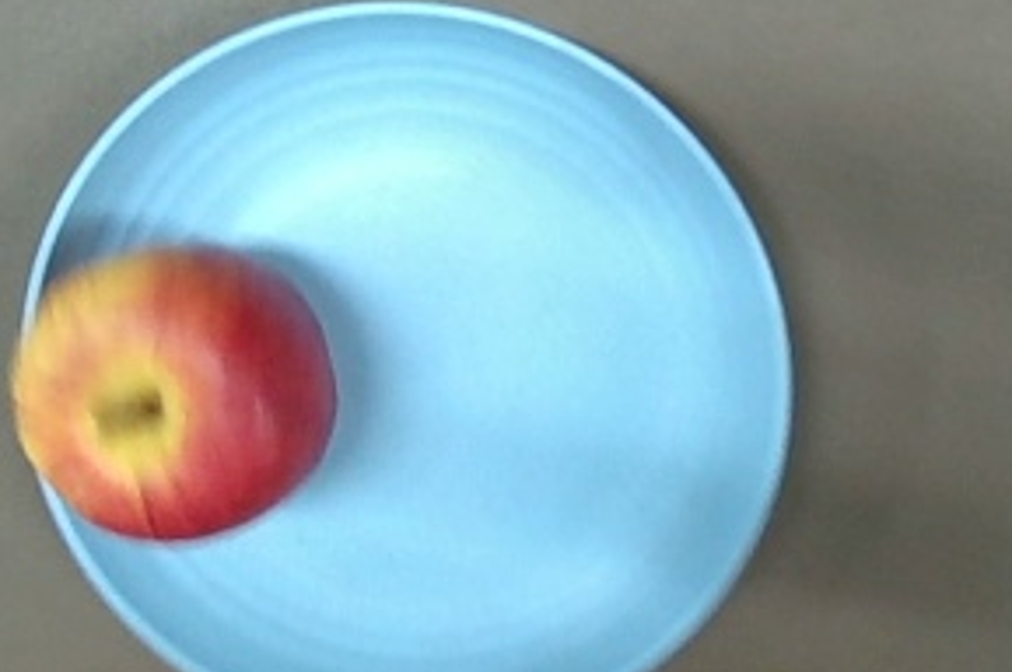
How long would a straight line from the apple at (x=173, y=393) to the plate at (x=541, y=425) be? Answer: 9.9 centimetres
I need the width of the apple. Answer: 7.6 centimetres
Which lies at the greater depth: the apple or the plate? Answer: The plate
